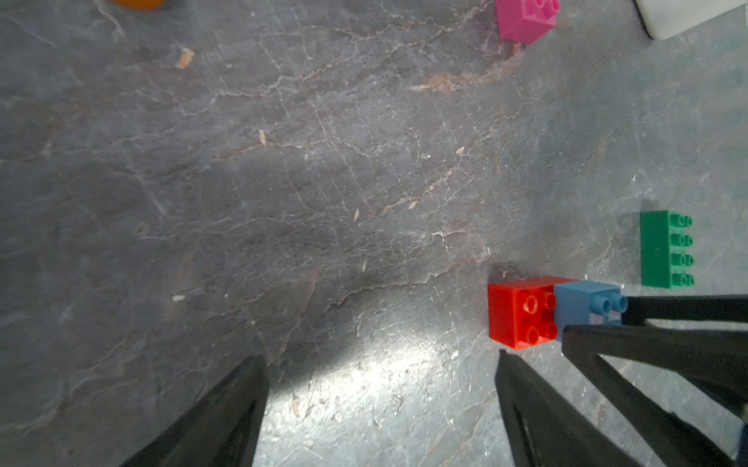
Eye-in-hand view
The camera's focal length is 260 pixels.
Prompt: Would a line sliding down from the top of the photo reach the blue brick located at (590, 302) before the pink brick located at (526, 16)?
Response: no

Prompt: Is the pink brick located at (526, 16) in the direction the gripper goes when it moves left in the camera image?
Response: no

Prompt: Does a leftward nudge carry the blue brick located at (590, 302) toward the centre or away from the centre of the image?
Response: toward the centre

Prompt: Scanning the image from right to left, would you reach the blue brick located at (590, 302) after or before the gripper?
Response: before

